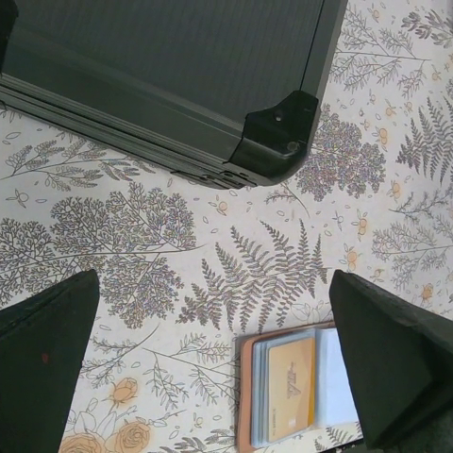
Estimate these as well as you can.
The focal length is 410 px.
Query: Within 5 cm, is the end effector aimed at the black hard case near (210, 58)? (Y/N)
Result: Y
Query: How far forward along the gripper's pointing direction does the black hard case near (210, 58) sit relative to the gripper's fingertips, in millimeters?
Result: 114 mm or so.
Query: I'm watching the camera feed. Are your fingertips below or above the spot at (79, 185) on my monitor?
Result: In the photo, the fingertips are below the spot at (79, 185).
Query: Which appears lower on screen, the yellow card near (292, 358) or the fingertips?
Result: The yellow card near (292, 358) is lower in the picture.
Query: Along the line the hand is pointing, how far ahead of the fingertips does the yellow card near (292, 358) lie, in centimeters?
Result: I'd say 6.3 cm.
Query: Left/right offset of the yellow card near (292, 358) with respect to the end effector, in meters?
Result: For the yellow card near (292, 358): 0.064 m to the right.
